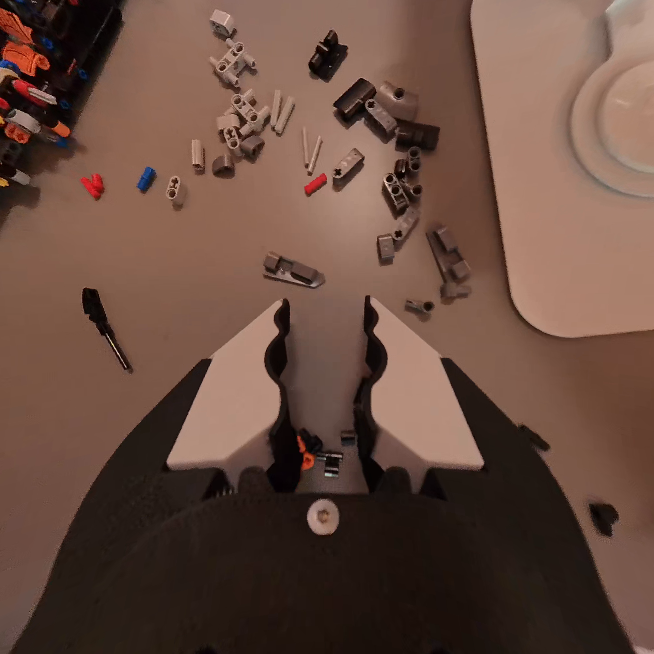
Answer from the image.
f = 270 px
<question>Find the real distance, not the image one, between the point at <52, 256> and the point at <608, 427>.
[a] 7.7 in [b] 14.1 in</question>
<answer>b</answer>
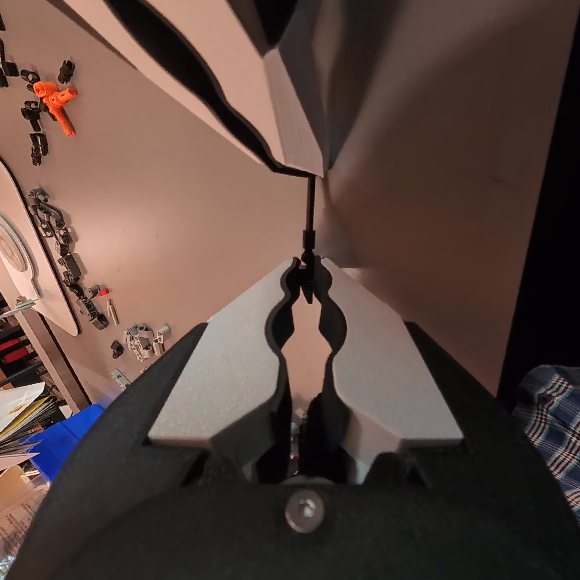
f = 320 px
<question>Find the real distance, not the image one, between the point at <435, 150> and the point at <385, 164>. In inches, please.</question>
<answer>0.7 in</answer>
